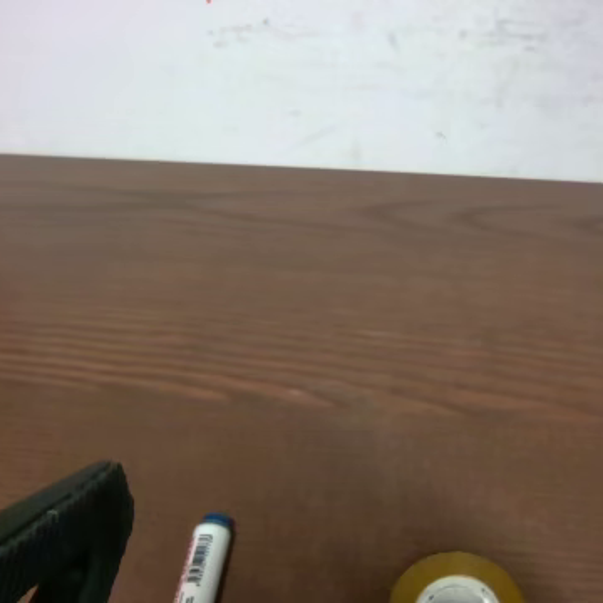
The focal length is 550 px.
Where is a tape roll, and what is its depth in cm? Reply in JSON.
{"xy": [453, 577], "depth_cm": 21.4}
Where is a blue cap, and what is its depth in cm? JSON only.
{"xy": [215, 518], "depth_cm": 24.0}
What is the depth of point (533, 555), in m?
0.242
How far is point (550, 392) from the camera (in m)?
0.325
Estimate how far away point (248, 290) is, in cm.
40.8
